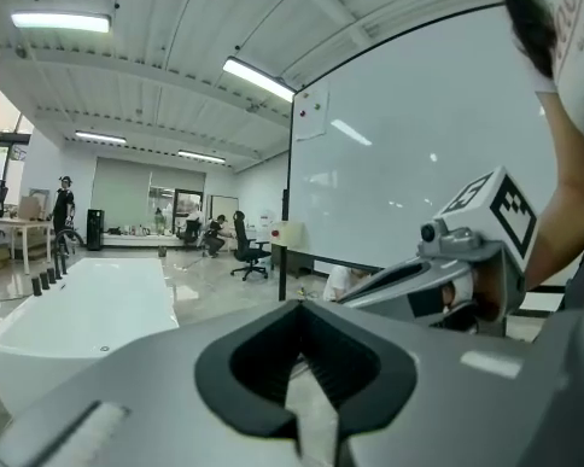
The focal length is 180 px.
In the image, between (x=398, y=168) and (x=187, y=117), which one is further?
(x=187, y=117)

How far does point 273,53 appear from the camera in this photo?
1.449 meters

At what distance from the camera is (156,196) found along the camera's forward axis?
4.394 m

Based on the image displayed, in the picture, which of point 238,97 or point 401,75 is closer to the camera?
point 401,75

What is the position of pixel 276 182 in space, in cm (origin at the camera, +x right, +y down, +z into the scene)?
(-36.9, -121.2, 423.3)

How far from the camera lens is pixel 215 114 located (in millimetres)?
2685

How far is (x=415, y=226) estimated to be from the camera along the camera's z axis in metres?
0.449

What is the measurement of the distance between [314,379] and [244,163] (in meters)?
4.961

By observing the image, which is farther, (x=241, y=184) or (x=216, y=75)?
(x=241, y=184)

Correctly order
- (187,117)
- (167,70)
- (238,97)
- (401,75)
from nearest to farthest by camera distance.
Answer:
(401,75) → (167,70) → (238,97) → (187,117)

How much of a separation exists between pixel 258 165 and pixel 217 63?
126.15 inches

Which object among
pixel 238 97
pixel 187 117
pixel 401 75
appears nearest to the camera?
pixel 401 75

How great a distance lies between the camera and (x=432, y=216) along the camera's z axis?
41.1 centimetres

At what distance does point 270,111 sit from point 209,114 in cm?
113.4

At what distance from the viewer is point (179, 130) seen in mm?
3188

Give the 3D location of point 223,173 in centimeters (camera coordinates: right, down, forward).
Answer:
(-196.0, -169.5, 485.6)

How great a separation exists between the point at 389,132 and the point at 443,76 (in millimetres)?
254

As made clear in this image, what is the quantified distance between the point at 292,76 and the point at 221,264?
3.617m

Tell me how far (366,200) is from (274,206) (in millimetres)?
3809

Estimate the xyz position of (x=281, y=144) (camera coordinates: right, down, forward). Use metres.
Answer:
(-0.250, -2.038, 3.856)

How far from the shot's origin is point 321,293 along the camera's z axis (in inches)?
96.58

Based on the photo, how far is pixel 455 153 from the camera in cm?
34.8

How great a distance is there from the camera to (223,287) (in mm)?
2521
